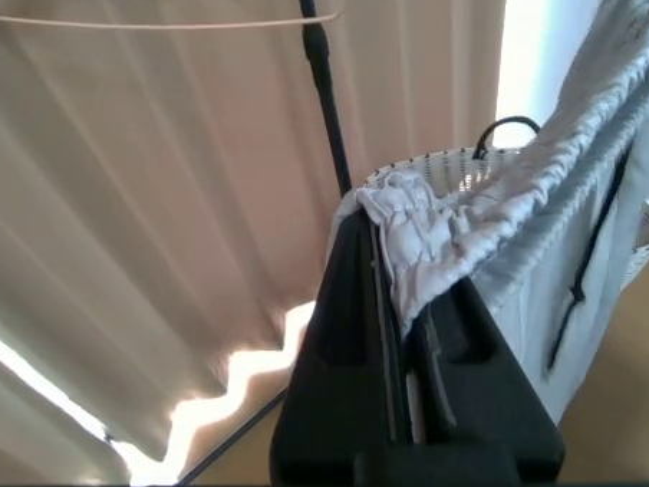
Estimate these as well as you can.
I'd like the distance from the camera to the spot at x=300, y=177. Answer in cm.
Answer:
Around 102.1 centimetres.
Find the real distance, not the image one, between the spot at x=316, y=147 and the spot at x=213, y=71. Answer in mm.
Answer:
Around 291 millimetres.
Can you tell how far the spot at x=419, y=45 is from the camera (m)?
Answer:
Around 1.080 metres.
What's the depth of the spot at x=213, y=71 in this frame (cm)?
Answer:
Around 79.0 centimetres.
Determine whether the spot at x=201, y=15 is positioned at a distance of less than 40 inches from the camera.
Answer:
Yes.
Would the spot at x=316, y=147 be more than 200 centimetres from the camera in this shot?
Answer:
No.
